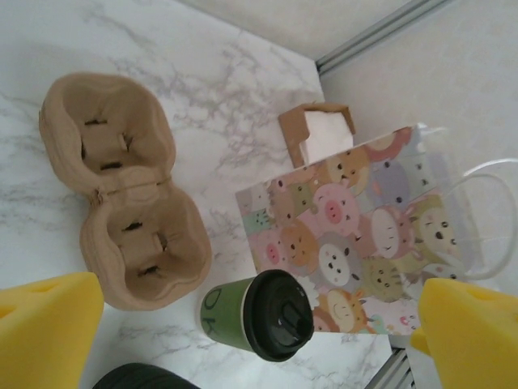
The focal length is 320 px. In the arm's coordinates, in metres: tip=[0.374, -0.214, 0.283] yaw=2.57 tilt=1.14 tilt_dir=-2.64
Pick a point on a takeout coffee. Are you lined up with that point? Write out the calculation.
Takeout coffee: at (257, 314)
Going straight down, the gripper lands at: (38, 312)
Error right in the picture ~ 0.154 m
Error up in the picture ~ 0.003 m
Picture right, in the arm's axes = (cos(yaw), sin(yaw)) = (cos(2.57), sin(2.57)) = (-0.841, 0.541)
Picture up, in the arm's axes = (-sin(yaw), cos(yaw)) = (-0.541, -0.841)
Move = error right * picture right + error up * picture up = 0.154 * (-0.841, 0.541) + 0.003 * (-0.541, -0.841) = (-0.131, 0.081) m
New position = tip + move = (0.374, -0.214) + (-0.131, 0.081) = (0.243, -0.133) m
Length of the move = sqrt((-0.131)**2 + 0.081**2) = 0.154 m
Lined up (within 0.02 m)? 0.154 >= 0.02, so no
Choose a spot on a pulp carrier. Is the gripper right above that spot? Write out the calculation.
Pulp carrier: at (121, 190)
Going straight down, the gripper lands at: (38, 312)
Error right in the picture ~ 0.021 m
Error up in the picture ~ 0.098 m
Picture right, in the arm's axes = (cos(yaw), sin(yaw)) = (cos(2.57), sin(2.57)) = (-0.841, 0.541)
Picture up, in the arm's axes = (-sin(yaw), cos(yaw)) = (-0.541, -0.841)
Move = error right * picture right + error up * picture up = 0.021 * (-0.841, 0.541) + 0.098 * (-0.541, -0.841) = (-0.071, -0.071) m
New position = tip + move = (0.374, -0.214) + (-0.071, -0.071) = (0.303, -0.285) m
Length of the move = sqrt((-0.071)**2 + (-0.071)**2) = 0.100 m
Lined up (within 0.02 m)? 0.100 >= 0.02, so no
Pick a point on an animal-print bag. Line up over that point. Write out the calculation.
Animal-print bag: at (364, 234)
Going straight down, the gripper lands at: (38, 312)
Error right in the picture ~ 0.240 m
Error up in the picture ~ 0.084 m
Picture right, in the arm's axes = (cos(yaw), sin(yaw)) = (cos(2.57), sin(2.57)) = (-0.841, 0.541)
Picture up, in the arm's axes = (-sin(yaw), cos(yaw)) = (-0.541, -0.841)
Move = error right * picture right + error up * picture up = 0.240 * (-0.841, 0.541) + 0.084 * (-0.541, -0.841) = (-0.247, 0.059) m
New position = tip + move = (0.374, -0.214) + (-0.247, 0.059) = (0.127, -0.155) m
Length of the move = sqrt((-0.247)**2 + 0.059**2) = 0.254 m
Lined up before the move (within 0.02 m)? 0.254 >= 0.02, so no
